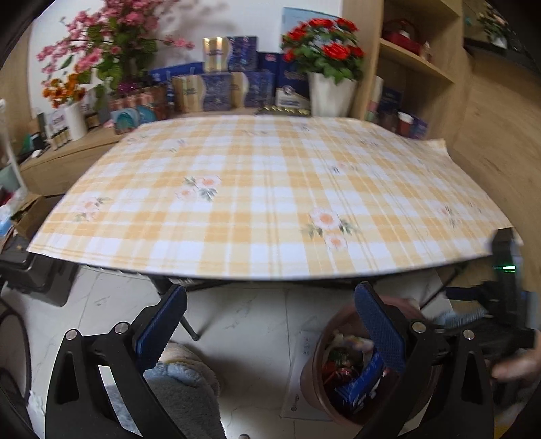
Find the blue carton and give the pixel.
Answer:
[360,382]

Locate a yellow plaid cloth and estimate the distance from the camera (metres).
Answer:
(264, 189), 0.289 metres

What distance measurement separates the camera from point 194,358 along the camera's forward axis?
457mm

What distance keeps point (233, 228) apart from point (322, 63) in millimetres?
595

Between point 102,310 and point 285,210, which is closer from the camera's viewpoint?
point 285,210

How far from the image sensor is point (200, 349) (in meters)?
0.538

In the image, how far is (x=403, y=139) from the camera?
2.017ft

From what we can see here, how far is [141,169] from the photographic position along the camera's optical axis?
324 millimetres

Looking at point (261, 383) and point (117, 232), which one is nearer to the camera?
point (117, 232)

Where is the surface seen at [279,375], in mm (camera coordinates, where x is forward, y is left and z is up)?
(495, -31, -445)

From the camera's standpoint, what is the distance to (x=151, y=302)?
626 mm

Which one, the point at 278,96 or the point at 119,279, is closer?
the point at 119,279

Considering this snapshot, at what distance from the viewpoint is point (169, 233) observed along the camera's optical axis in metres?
0.219

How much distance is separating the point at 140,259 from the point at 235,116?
53.7cm

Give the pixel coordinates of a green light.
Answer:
(508, 267)

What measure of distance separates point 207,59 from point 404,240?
0.880 m

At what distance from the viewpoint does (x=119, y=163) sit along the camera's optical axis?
0.344 m

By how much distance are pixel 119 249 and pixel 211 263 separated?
0.117m

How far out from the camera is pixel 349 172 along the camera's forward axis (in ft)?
1.151

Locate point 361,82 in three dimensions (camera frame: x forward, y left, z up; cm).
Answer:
(56.0, -32.8, 50.4)
